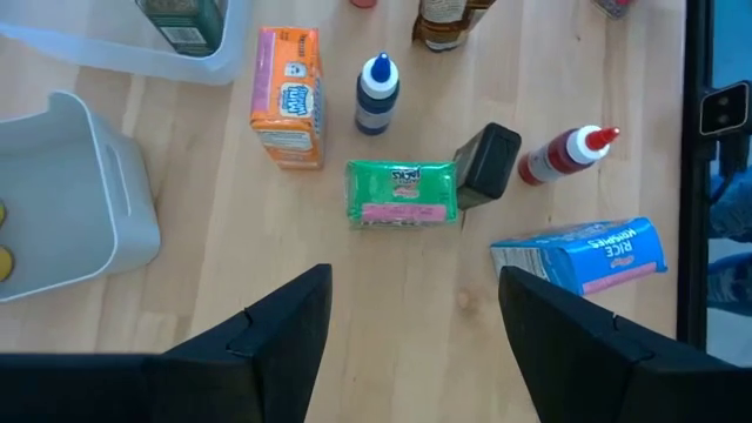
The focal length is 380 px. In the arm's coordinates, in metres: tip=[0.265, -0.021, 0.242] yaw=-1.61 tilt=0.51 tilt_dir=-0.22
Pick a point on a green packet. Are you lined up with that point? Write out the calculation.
Green packet: pixel (401, 193)
Where the gripper would land: (363, 276)
Gap right in the picture ≈ 0.017 m
Gap up in the picture ≈ 0.053 m
Picture right, in the arm's axes = (cos(yaw), sin(yaw)) = (cos(-1.61), sin(-1.61)) = (-0.039, -0.999)
Picture up, in the arm's axes = (-sin(yaw), cos(yaw)) = (0.999, -0.039)
Move = gap right * picture right + gap up * picture up = 0.017 * (-0.039, -0.999) + 0.053 * (0.999, -0.039) = (0.052, -0.019) m
New position = tip + move = (0.265, -0.021) + (0.052, -0.019) = (0.317, -0.040) m
Length of the move = sqrt(0.052^2 + (-0.019)^2) = 0.055 m
Lined up (within 0.02 m)? 0.055 >= 0.02, so no
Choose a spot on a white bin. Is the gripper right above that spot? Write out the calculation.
White bin: pixel (79, 230)
Where the gripper would land: (363, 276)
Gap right in the picture ≈ -0.256 m
Gap up in the picture ≈ 0.040 m
Picture right, in the arm's axes = (cos(yaw), sin(yaw)) = (cos(-1.61), sin(-1.61)) = (-0.039, -0.999)
Picture up, in the arm's axes = (-sin(yaw), cos(yaw)) = (0.999, -0.039)
Move = gap right * picture right + gap up * picture up = -0.256 * (-0.039, -0.999) + 0.040 * (0.999, -0.039) = (0.050, 0.254) m
New position = tip + move = (0.265, -0.021) + (0.050, 0.254) = (0.315, 0.233) m
Length of the move = sqrt(0.050^2 + 0.254^2) = 0.259 m
Lined up (within 0.02 m)? 0.259 >= 0.02, so no
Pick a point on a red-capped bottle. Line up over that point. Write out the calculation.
Red-capped bottle: pixel (581, 146)
Where the gripper would land: (363, 276)
Gap right in the picture ≈ 0.161 m
Gap up in the picture ≈ 0.098 m
Picture right, in the arm's axes = (cos(yaw), sin(yaw)) = (cos(-1.61), sin(-1.61)) = (-0.039, -0.999)
Picture up, in the arm's axes = (-sin(yaw), cos(yaw)) = (0.999, -0.039)
Move = gap right * picture right + gap up * picture up = 0.161 * (-0.039, -0.999) + 0.098 * (0.999, -0.039) = (0.092, -0.165) m
New position = tip + move = (0.265, -0.021) + (0.092, -0.165) = (0.357, -0.186) m
Length of the move = sqrt(0.092^2 + (-0.165)^2) = 0.189 m
Already lined up (within 0.02 m)? 0.189 >= 0.02, so no
